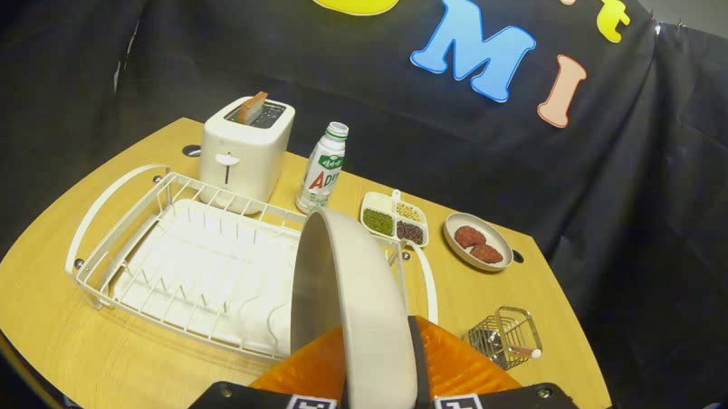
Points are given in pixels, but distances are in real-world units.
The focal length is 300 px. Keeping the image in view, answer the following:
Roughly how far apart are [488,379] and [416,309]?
0.392 meters

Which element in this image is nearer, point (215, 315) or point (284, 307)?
point (215, 315)

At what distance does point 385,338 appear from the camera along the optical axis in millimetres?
92

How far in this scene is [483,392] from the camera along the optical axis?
2.82 inches

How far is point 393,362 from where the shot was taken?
3.33 inches

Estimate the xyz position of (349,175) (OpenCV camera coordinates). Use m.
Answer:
(-0.038, -0.086, 0.780)

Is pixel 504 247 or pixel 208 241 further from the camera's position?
pixel 504 247

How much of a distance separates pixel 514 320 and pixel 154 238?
2.073 ft

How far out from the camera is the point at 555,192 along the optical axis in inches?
39.90

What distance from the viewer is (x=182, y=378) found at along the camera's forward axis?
0.223m

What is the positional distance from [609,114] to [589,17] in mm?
466

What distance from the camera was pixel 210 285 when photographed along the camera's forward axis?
0.340 meters

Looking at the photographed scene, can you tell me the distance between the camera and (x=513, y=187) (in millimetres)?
994

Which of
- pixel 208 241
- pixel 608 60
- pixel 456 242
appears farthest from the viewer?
pixel 608 60

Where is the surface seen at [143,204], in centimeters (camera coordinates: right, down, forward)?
(-29.9, -0.1, 31.9)

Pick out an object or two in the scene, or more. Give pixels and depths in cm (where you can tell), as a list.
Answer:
- worktop (76, 338)
- plate (357, 329): 9.1 cm
- spoon (524, 351)
- dish rack (185, 266): 34.7 cm

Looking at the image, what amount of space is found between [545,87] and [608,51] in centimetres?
41.1

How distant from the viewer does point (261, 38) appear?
0.670 metres
